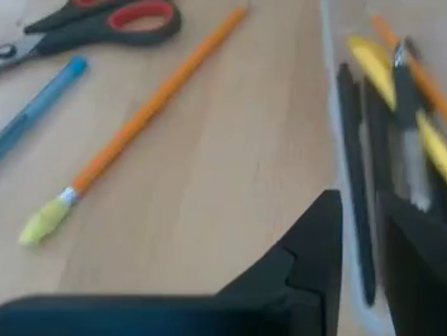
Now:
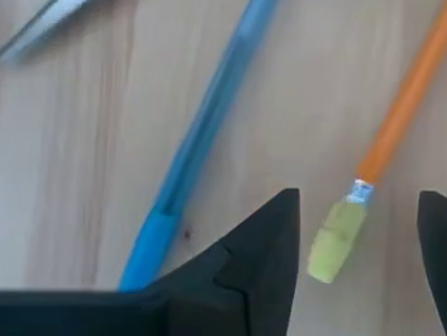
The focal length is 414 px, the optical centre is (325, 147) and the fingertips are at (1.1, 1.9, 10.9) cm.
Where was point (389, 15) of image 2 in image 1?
[119, 108]
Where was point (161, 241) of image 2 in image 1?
out of view
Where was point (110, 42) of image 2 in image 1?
out of view
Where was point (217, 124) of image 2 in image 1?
out of view
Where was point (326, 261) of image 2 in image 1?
[31, 232]
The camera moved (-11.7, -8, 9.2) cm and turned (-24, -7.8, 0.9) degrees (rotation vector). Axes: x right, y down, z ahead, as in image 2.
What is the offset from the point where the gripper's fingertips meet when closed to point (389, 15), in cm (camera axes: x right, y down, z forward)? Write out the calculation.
Same point in image 1: (119, 108)
Lens distortion: small
With the camera's turn undone = (119, 108) rotated by (24, 7.8, -0.9) degrees = (162, -74)
Parallax in x = 162 - 389 = -227 px
Pixels from centre = 162 - 325 = -163 px
Depth = (focal length * move right - pixels from centre * move ahead) / parallax = (414 * (-11.7) - (-163) * 9.2) / (-227) = (-4843.8 - (-1499.6)) / (-227) = -3344.2 / (-227) = 14.7 cm
Right of the camera = (x - centre x) * depth / focal length = (389 - 325) * 14.7 / 414 = 2.3 cm
Down from the camera = (y - centre y) * depth / focal length = (15 - 147) * 14.7 / 414 = -4.7 cm
From the fingertips = (right, down, depth) - fingertips = (2.3, -4.7, 14.7) - (1.1, 1.9, 10.9) = (1.2, -6.6, 3.8) cm
If I closed now, would that point be between the fingertips? no
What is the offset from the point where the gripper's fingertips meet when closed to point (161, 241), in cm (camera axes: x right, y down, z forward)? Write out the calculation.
Same point in image 1: out of view, so can't triangulate
Estimated depth ~ 13.3 cm
Right of the camera = (x - centre x) * depth / focal length = (161 - 325) * 13.3 / 414 = -5.3 cm
Down from the camera = (y - centre y) * depth / focal length = (241 - 147) * 13.3 / 414 = 3.0 cm
From the fingertips = (right, down, depth) - fingertips = (-5.3, 3.0, 13.3) - (1.1, 1.9, 10.9) = (-6.4, 1.1, 2.4) cm
If I closed now, would that point be between the fingertips? no
